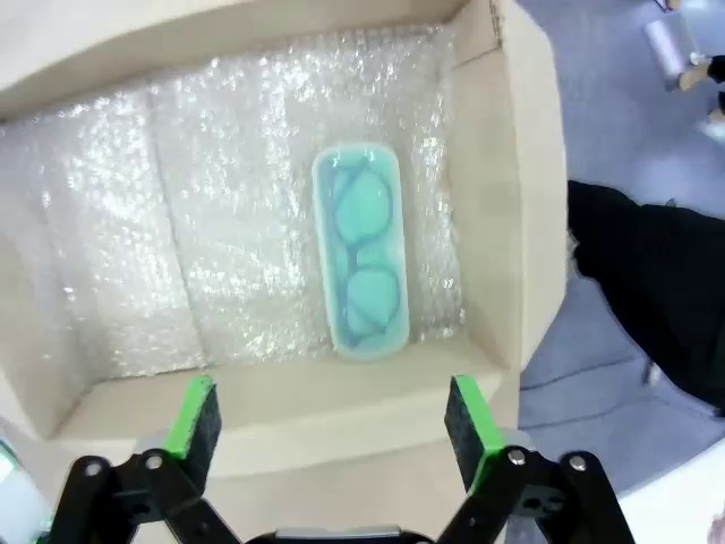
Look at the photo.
Which sits closer to the camera, the spot at (22, 337) or the spot at (646, 135), in this frame?
A: the spot at (646, 135)
B: the spot at (22, 337)

B: the spot at (22, 337)

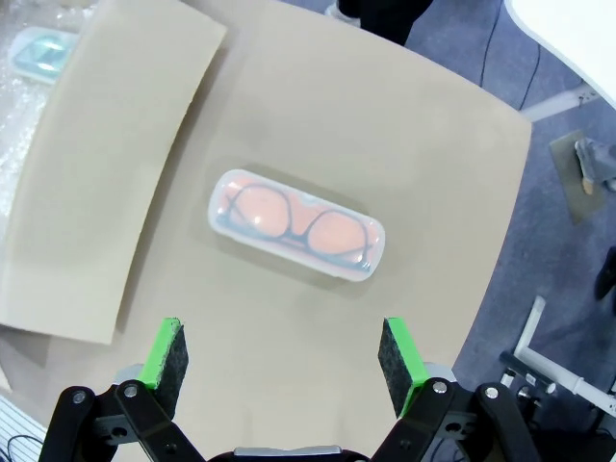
Which sits closer to the camera, the spot at (531, 245) or the spot at (452, 279), in this frame?
A: the spot at (531, 245)
B: the spot at (452, 279)

B: the spot at (452, 279)

